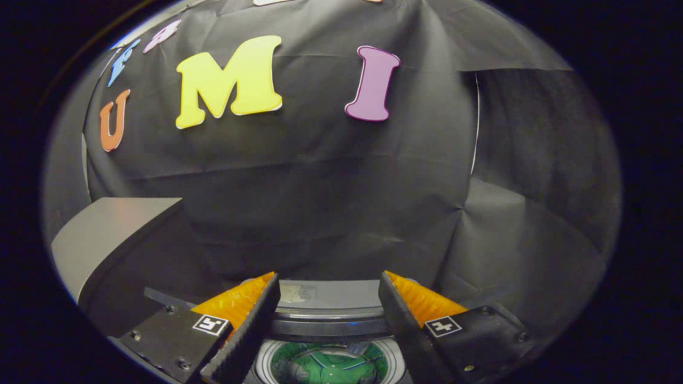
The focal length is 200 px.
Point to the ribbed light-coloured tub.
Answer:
[393,362]

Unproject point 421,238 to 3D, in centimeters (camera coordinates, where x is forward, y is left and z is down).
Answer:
(68.8, -30.9, 19.8)

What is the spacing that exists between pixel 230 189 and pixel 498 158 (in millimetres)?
874

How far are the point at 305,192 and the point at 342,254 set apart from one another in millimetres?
357

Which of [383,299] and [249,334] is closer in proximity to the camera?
[249,334]

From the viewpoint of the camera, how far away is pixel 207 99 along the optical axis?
0.404 metres

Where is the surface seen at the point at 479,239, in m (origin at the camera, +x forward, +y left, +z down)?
(0.508, -0.459, 0.173)

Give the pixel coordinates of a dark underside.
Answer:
(134, 263)

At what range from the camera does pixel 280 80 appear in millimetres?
438

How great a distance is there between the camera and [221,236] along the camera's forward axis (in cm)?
66.3

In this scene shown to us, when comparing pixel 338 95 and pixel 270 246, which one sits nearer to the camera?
pixel 338 95

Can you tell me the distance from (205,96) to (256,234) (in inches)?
23.41

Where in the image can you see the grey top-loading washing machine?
[329,320]

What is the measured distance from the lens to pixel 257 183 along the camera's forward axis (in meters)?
0.588

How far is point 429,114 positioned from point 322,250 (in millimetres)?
710

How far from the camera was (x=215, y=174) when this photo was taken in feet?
1.778

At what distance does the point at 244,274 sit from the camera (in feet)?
2.526

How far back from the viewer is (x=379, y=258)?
0.785m

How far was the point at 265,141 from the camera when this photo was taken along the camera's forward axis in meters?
0.522

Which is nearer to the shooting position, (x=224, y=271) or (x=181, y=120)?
(x=181, y=120)
